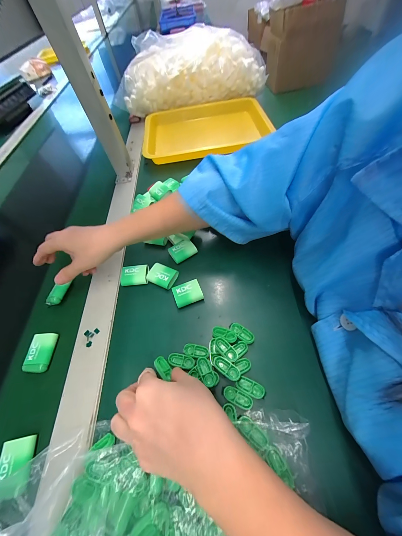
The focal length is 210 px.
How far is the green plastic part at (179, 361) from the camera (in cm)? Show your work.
Edge pixels: (168, 358), (195, 364)
True size ≈ 3.6 cm
Apparent size = √((195 − 168)² + (364 − 358)²) = 28 px
Depth = focal length × true size / apparent size = 210 × 3.6 / 28 = 27.0 cm
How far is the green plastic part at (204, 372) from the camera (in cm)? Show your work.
Edge pixels: (200, 357), (212, 387)
True size ≈ 3.9 cm
Apparent size = √((212 − 200)² + (387 − 357)²) = 32 px
Depth = focal length × true size / apparent size = 210 × 3.9 / 32 = 25.6 cm
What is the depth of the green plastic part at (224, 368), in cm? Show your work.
Edge pixels: (213, 357), (239, 378)
True size ≈ 4.1 cm
Apparent size = √((239 − 213)² + (378 − 357)²) = 33 px
Depth = focal length × true size / apparent size = 210 × 4.1 / 33 = 26.1 cm
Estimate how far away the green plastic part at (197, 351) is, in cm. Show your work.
Edge pixels: (183, 349), (209, 353)
True size ≈ 3.5 cm
Apparent size = √((209 − 183)² + (353 − 349)²) = 26 px
Depth = focal length × true size / apparent size = 210 × 3.5 / 26 = 28.3 cm
